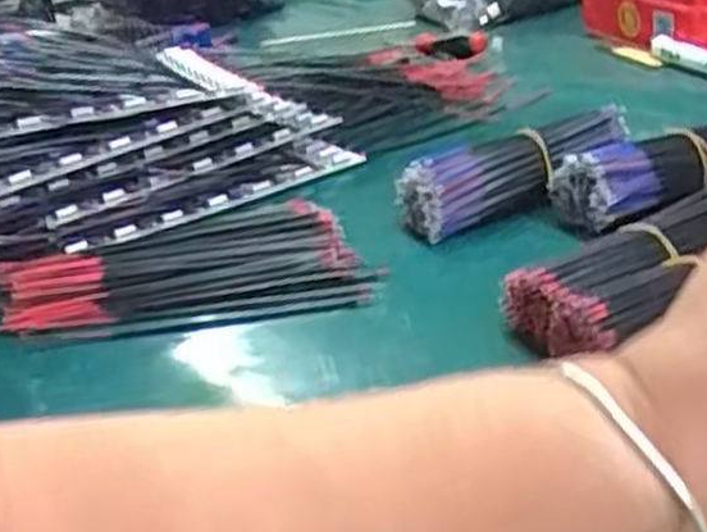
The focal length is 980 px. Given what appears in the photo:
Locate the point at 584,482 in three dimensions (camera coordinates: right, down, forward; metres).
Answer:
(0.056, 0.052, 0.239)

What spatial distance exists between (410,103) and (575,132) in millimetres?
190

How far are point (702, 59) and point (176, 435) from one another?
0.70 meters

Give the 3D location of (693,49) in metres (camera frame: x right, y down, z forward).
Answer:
(0.289, -0.184, 0.856)

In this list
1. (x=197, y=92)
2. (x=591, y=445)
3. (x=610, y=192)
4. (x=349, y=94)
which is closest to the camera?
(x=591, y=445)

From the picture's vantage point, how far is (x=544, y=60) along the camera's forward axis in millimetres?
970

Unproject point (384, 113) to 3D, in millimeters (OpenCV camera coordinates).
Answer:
(25, -122, 793)

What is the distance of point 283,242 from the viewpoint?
607mm

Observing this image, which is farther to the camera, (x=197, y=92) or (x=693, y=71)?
(x=693, y=71)

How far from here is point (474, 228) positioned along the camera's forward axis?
61.4cm

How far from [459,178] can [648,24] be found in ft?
1.32

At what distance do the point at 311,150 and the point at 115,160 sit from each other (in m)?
0.17

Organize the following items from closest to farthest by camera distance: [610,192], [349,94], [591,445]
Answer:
[591,445] < [610,192] < [349,94]

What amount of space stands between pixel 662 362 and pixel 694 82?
62.7 cm

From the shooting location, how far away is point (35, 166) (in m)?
0.63

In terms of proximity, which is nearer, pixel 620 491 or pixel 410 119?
pixel 620 491

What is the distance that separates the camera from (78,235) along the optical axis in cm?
64.5

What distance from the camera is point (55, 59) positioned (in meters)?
0.70

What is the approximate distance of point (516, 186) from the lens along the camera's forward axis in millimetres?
624

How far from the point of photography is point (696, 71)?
2.706ft

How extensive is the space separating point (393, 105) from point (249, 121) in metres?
0.14

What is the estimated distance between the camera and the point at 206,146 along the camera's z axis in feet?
2.28

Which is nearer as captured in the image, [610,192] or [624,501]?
[624,501]
